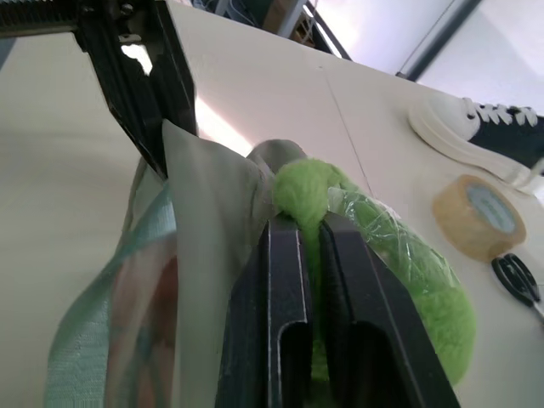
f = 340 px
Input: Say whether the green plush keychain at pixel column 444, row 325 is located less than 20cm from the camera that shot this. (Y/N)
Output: Y.
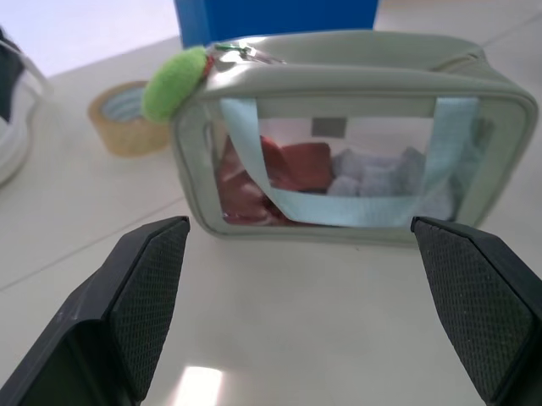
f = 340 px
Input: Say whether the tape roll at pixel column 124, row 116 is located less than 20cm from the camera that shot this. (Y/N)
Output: N.
